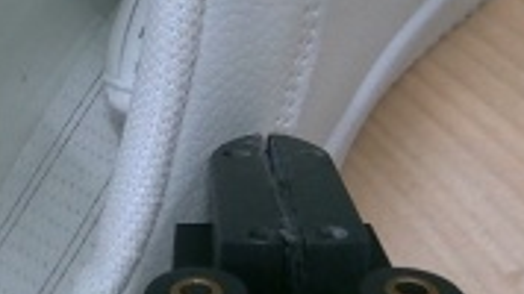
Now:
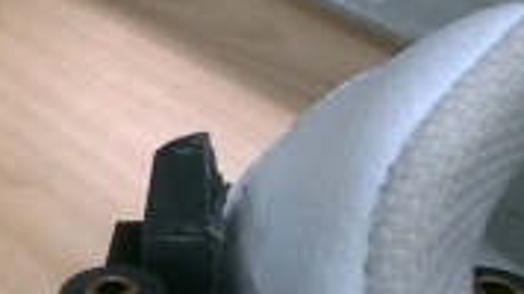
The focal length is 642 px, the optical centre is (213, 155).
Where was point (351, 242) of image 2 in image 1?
moved
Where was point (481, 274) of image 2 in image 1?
on the gripper
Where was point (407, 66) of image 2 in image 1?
out of view
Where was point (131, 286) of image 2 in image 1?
on the gripper
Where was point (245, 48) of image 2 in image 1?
out of view
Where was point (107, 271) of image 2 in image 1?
on the gripper
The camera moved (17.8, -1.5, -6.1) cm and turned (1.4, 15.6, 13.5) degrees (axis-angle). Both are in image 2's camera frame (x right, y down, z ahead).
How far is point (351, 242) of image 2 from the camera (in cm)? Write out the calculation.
Match in image 1: it moved, so can't triangulate
Estimated depth: about 6.7 cm
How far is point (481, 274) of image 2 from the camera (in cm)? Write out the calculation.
Match in image 1: it moves with the camera, so can't triangulate
Estimated depth: about 8.1 cm
